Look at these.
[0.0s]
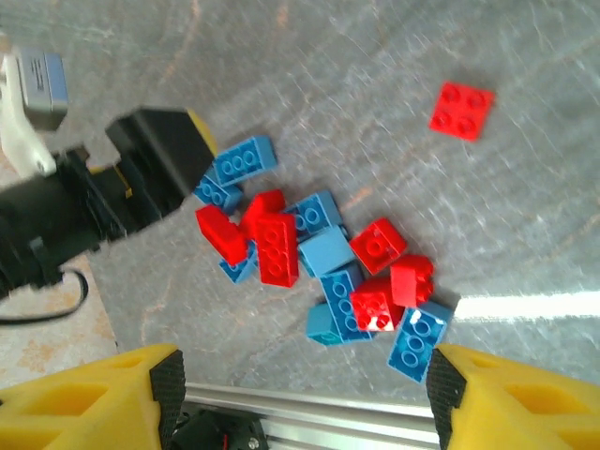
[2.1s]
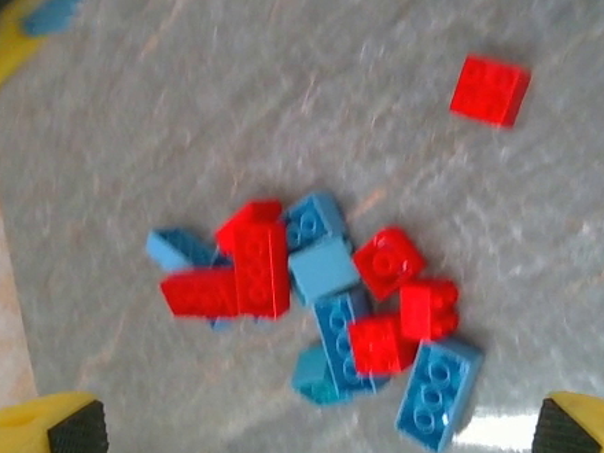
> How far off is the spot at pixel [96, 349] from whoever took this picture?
Approximately 594 mm.
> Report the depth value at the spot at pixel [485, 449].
Roughly 319 mm.
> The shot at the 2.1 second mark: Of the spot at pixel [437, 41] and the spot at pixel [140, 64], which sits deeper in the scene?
The spot at pixel [140, 64] sits farther back.
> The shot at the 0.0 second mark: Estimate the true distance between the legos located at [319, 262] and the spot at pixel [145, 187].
It comes to 152 mm.
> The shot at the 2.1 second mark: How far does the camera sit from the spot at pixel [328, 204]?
Maybe 360 mm.
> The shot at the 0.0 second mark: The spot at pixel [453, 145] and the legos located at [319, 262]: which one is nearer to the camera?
The closer one is the spot at pixel [453, 145].
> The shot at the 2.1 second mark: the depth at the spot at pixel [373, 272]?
The depth is 333 mm.
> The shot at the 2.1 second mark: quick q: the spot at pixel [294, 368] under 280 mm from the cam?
nope
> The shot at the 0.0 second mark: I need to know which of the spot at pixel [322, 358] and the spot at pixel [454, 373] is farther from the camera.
The spot at pixel [322, 358].
